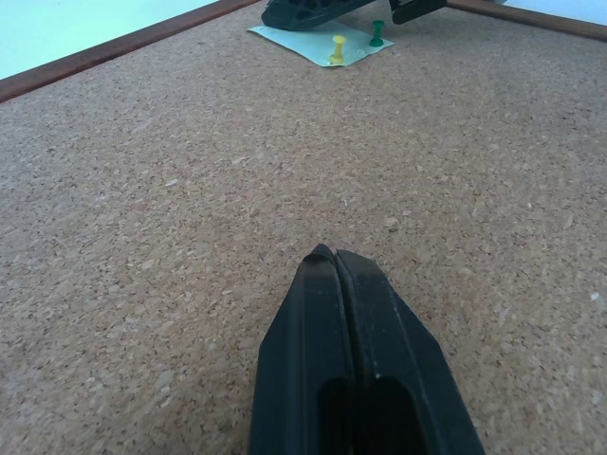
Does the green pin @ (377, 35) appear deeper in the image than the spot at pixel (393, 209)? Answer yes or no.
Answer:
Yes.
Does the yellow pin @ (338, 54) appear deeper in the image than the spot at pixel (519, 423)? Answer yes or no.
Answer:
Yes.
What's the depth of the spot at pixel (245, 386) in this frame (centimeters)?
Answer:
~8.6 cm.
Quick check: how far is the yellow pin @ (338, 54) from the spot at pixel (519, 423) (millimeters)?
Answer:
~176 mm.
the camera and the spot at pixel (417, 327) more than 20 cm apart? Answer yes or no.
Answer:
No.
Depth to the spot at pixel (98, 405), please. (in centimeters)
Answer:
~8.3 cm.
